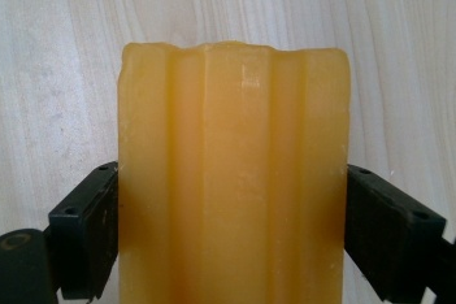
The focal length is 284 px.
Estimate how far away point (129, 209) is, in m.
0.08
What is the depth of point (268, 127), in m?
0.08
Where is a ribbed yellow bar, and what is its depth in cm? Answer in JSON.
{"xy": [231, 161], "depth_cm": 7.6}
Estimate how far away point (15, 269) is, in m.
0.05
